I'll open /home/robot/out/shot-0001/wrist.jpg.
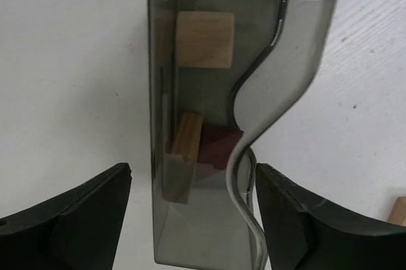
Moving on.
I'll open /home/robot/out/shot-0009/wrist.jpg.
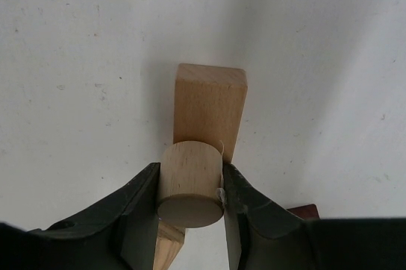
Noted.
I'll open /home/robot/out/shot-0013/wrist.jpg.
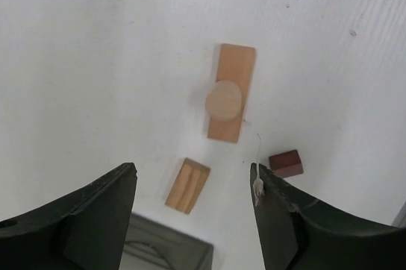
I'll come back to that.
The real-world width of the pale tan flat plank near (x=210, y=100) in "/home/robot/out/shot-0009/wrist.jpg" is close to one inch.
